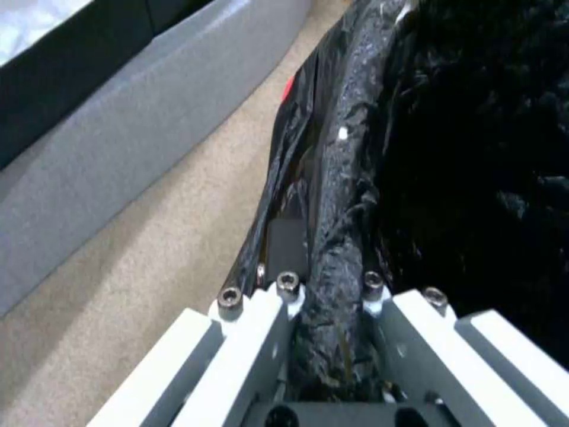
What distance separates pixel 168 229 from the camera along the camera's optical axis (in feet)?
1.766

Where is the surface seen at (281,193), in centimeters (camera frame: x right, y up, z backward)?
(-0.1, 0.7, -13.9)

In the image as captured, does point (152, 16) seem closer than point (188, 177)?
Yes

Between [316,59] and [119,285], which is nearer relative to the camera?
[316,59]

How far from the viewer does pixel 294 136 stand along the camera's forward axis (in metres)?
0.151

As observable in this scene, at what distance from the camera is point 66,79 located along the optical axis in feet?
1.233

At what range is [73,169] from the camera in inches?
17.19

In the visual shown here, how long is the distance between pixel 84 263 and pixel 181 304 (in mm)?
185

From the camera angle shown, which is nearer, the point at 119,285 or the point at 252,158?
the point at 119,285

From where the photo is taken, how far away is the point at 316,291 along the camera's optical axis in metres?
0.096

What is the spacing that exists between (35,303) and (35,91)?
0.268 m

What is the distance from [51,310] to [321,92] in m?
0.523

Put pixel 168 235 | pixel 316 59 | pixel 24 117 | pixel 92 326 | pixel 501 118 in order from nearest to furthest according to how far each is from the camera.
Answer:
pixel 316 59
pixel 501 118
pixel 24 117
pixel 92 326
pixel 168 235

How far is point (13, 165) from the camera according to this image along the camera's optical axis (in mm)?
368

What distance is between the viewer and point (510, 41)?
16.4cm

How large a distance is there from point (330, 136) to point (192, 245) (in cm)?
45.3

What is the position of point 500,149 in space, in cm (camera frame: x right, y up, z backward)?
(14.9, 3.3, -19.6)

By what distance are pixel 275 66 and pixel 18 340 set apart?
26.71 inches

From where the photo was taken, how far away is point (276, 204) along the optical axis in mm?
138

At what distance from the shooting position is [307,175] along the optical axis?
133 millimetres

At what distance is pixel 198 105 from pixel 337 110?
53.0cm

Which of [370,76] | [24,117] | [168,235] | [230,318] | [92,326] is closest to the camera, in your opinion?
[230,318]

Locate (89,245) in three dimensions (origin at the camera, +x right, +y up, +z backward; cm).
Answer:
(-34.8, -4.4, -51.1)
